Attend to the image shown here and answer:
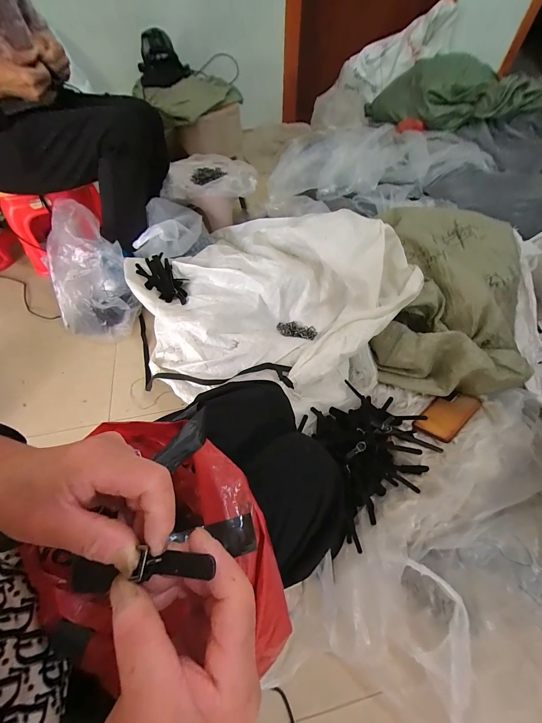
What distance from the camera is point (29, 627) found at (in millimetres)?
225

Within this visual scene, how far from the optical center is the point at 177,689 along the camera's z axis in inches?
4.59

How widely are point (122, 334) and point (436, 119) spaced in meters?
1.787

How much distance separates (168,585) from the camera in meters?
0.160

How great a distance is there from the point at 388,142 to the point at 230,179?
0.658 meters

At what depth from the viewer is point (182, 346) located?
0.727 m

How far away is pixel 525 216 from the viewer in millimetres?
978

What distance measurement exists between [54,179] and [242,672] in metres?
1.201

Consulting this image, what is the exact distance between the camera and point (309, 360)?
632 millimetres

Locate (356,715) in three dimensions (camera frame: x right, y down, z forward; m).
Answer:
(0.141, 0.585, 0.473)

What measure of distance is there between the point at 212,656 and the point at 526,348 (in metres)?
0.882

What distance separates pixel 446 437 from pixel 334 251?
0.488m

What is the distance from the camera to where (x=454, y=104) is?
1.381m

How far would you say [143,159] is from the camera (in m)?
0.815

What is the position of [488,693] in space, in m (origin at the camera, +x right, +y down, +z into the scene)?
(0.332, 0.505, 0.436)

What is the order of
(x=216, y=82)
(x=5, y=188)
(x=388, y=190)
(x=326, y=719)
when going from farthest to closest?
(x=216, y=82) → (x=388, y=190) → (x=5, y=188) → (x=326, y=719)

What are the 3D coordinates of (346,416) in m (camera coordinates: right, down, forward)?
(0.176, 0.129, 0.667)

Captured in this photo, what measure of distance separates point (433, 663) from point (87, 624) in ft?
1.866

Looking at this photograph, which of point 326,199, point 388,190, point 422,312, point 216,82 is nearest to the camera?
point 422,312

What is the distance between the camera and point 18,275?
1029 millimetres

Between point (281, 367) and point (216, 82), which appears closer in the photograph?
point (281, 367)

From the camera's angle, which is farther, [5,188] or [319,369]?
[5,188]

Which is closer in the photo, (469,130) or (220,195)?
(220,195)
